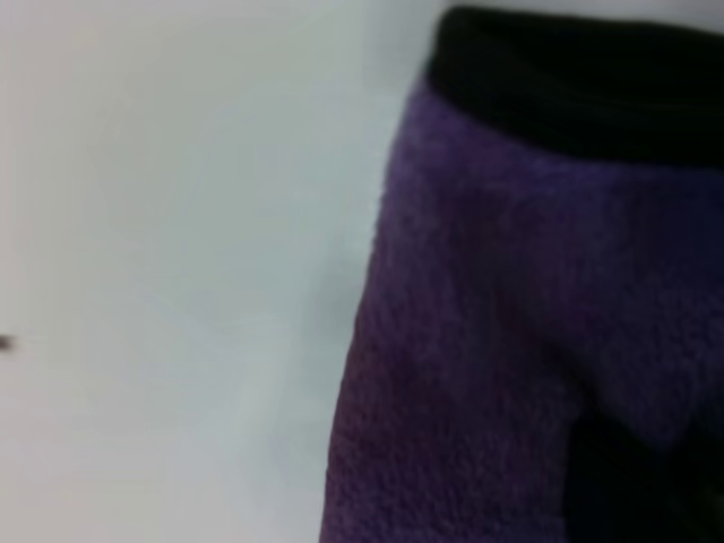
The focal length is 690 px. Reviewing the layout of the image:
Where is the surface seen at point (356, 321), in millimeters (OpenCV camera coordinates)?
(0, 9, 133)

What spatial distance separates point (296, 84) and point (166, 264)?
44 millimetres

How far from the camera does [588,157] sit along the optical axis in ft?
0.383

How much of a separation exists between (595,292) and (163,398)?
0.090 metres

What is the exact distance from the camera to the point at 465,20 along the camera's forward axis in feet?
0.386

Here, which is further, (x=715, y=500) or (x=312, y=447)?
(x=312, y=447)

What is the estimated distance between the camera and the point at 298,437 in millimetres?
146

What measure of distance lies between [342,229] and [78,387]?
0.220 feet

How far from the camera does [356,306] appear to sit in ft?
0.448

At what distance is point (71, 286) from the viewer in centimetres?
14.2

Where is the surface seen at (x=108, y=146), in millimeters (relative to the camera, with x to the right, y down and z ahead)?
(-47, -25, 133)

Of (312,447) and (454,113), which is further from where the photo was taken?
(312,447)

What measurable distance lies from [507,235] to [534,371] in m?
0.024

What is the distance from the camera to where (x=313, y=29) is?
0.123 meters

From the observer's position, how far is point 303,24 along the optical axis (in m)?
0.123

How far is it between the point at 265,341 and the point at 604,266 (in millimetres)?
67

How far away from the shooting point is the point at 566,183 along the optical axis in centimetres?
11.8

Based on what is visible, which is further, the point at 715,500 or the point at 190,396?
the point at 190,396

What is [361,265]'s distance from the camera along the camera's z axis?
134 millimetres

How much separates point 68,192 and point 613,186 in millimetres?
102

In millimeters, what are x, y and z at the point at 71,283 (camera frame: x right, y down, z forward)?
(-58, 1, 142)
